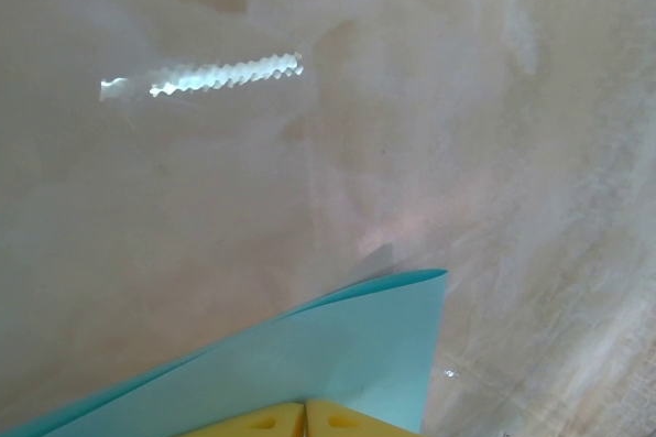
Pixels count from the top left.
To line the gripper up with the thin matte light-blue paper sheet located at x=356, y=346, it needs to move 1cm right.
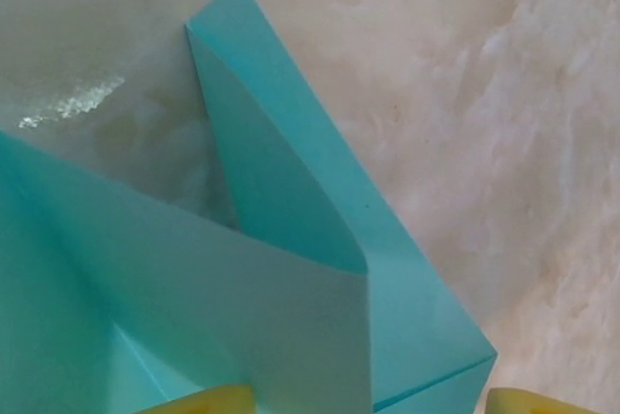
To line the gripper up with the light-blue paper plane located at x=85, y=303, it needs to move 5cm left.
